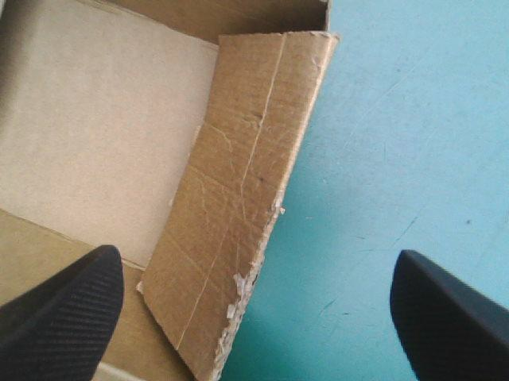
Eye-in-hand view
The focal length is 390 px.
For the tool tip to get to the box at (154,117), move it 7 centimetres left, 1 centimetre up and 18 centimetres forward.
